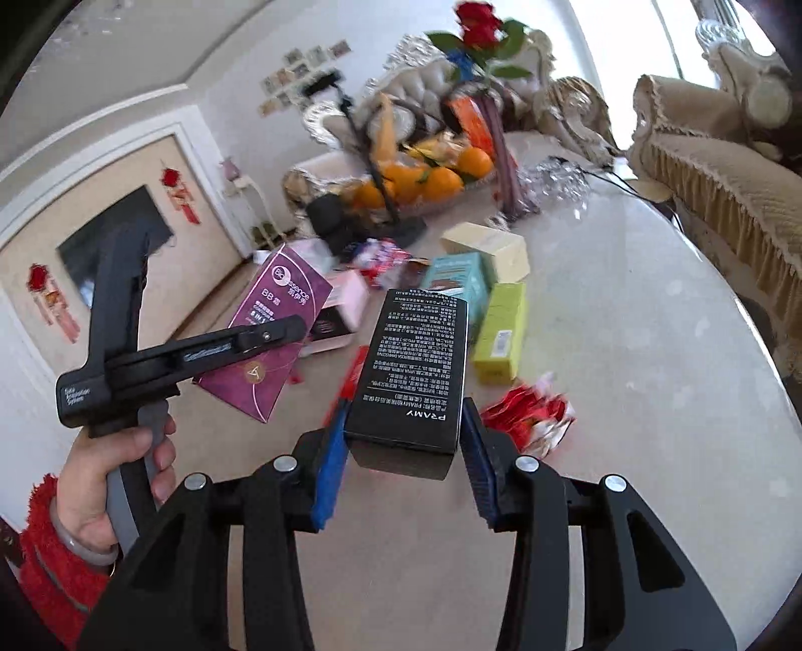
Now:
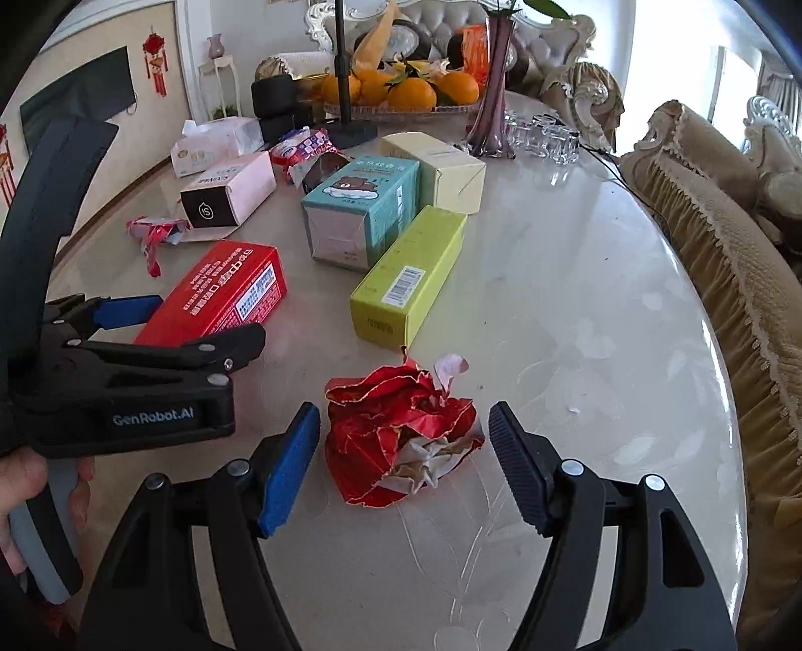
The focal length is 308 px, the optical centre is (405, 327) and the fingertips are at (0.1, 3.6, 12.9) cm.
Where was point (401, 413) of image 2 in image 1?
[525, 410]
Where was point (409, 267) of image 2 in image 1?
[501, 331]
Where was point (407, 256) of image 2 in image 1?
[496, 324]
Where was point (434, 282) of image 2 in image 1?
[519, 333]
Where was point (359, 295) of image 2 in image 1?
[476, 358]
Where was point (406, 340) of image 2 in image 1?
[512, 375]
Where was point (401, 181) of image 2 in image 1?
[472, 272]
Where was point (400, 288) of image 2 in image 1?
[500, 346]
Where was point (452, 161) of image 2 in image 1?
[500, 243]
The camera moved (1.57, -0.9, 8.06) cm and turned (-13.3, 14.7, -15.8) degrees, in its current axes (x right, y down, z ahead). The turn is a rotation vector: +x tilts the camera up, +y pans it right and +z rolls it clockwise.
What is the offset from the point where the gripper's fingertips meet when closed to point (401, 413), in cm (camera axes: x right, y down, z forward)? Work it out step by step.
In image 1: (525, 410)
Lens distortion: too large to triangulate
Depth by eye ≈ 9.6 cm
Right of the camera = (x - centre x) · depth / focal length = (401 - 405) · 9.6 / 308 = -0.1 cm
Down from the camera = (y - centre y) · depth / focal length = (413 - 327) · 9.6 / 308 = 2.7 cm
From the fingertips = (right, down, depth) - fingertips = (-0.1, 2.7, 9.6) - (0.1, 3.6, 12.9) = (-0.2, -0.9, -3.3) cm
Would the fingertips close on that exact spot? maybe
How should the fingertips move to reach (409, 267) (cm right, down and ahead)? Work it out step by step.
In image 1: (501, 331)
Lens distortion: too large to triangulate
Depth by eye ≈ 14.7 cm
Right of the camera = (x - centre x) · depth / focal length = (409 - 405) · 14.7 / 308 = 0.2 cm
Down from the camera = (y - centre y) · depth / focal length = (267 - 327) · 14.7 / 308 = -2.9 cm
From the fingertips = (right, down, depth) - fingertips = (0.2, -2.9, 14.7) - (0.1, 3.6, 12.9) = (0.1, -6.5, 1.8) cm
Would the fingertips close on that exact spot? no
